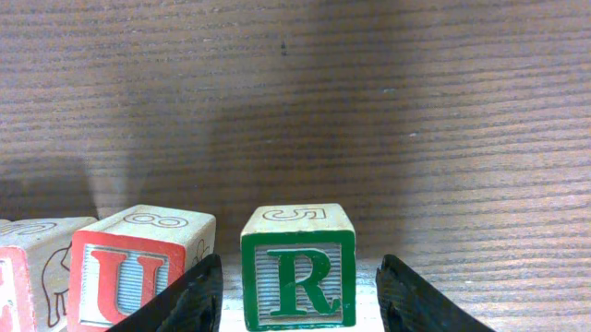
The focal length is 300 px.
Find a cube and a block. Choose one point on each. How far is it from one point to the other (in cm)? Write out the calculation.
Cube: at (35, 239), depth ~ 8.3 cm
Block: at (296, 236), depth ~ 7.7 cm
Gap in the image plane ~ 7.3 cm
Depth gap = 8.3 - 7.7 = 0.6 cm
Total distance = sqrt(gap in the image plane**2 + depth gap**2) = sqrt(7.3**2 + 0.6**2) = 7.3 cm
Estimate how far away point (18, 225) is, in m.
0.099
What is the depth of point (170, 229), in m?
0.087
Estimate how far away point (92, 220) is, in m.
0.105
